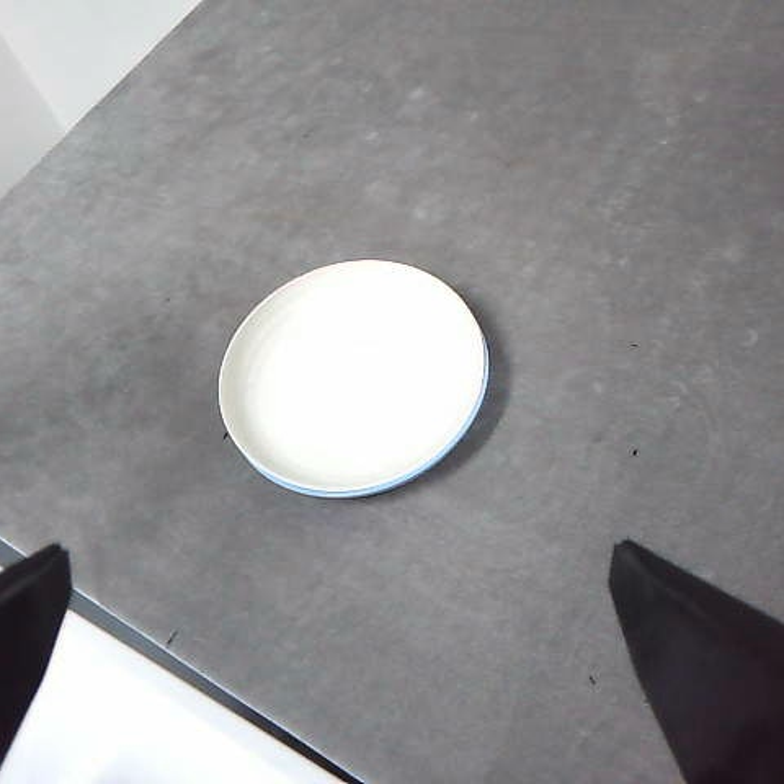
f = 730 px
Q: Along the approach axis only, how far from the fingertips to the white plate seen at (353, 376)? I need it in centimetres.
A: 42.0 cm.
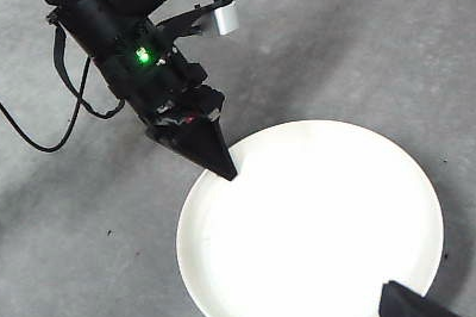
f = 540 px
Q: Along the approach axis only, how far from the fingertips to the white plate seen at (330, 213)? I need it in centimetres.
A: 30.1 cm.
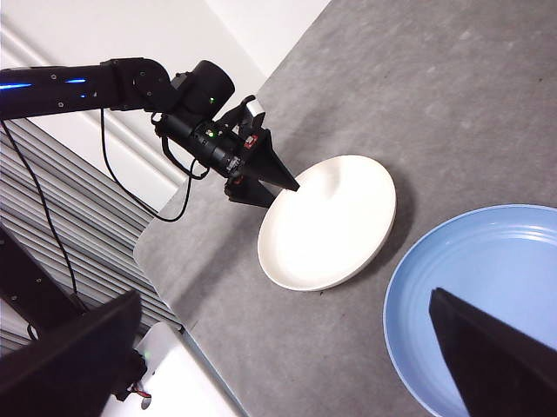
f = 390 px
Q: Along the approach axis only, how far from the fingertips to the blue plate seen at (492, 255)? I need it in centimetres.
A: 20.9 cm.
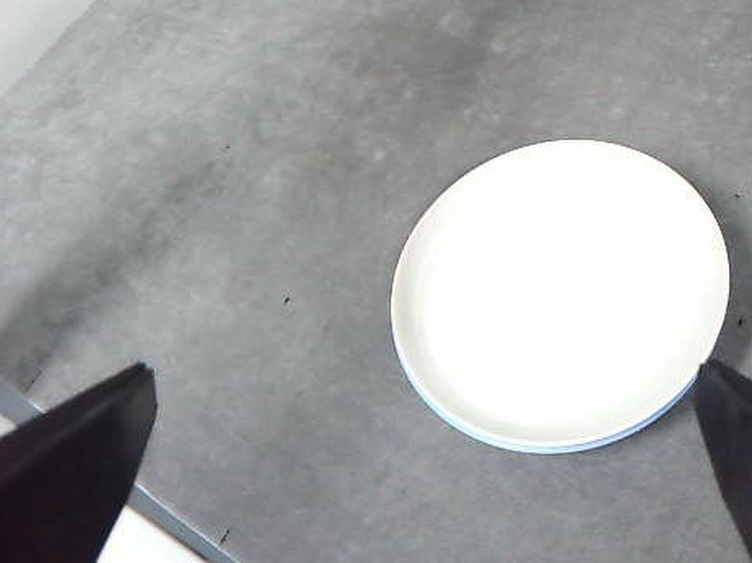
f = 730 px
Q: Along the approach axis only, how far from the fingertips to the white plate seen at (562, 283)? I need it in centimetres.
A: 30.6 cm.
